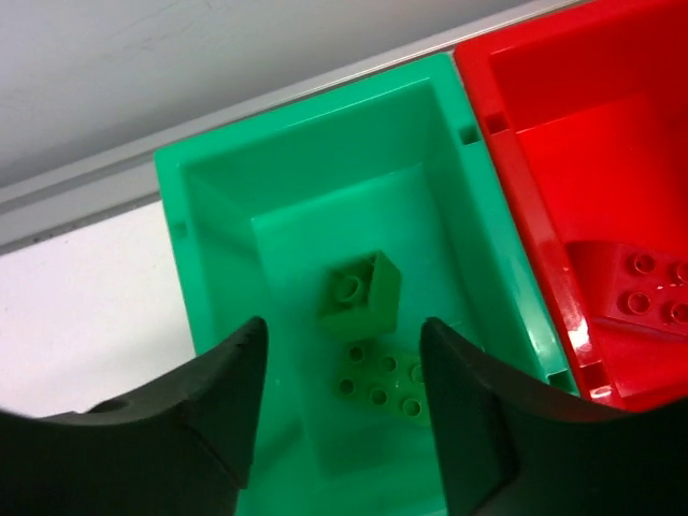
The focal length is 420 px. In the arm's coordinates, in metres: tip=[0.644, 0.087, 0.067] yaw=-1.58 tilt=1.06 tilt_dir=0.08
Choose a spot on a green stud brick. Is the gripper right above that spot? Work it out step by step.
Green stud brick: pixel (359, 306)
Going straight down, the gripper lands at: (362, 333)
Error right in the picture ≈ 0.001 m
Error up in the picture ≈ 0.011 m
Picture right, in the arm's axes = (cos(yaw), sin(yaw)) = (cos(-1.58), sin(-1.58)) = (-0.009, -1.000)
Picture up, in the arm's axes = (-sin(yaw), cos(yaw)) = (1.000, -0.009)
Move = error right × picture right + error up × picture up = 0.001 × (-0.009, -1.000) + 0.011 × (1.000, -0.009) = (0.011, -0.001) m
Goal = tip + move = (0.644, 0.087) + (0.011, -0.001) = (0.655, 0.086) m
Length of the move = √(0.011² + (-0.001)²) = 0.011 m
Lined up (within 0.02 m)? 0.011 < 0.02, so yes
